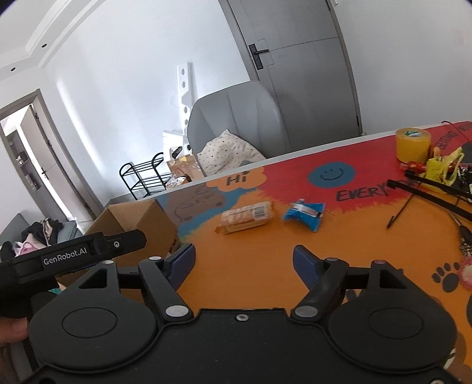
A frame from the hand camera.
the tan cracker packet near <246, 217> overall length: 90 mm
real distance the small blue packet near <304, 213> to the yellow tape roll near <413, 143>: 256 mm
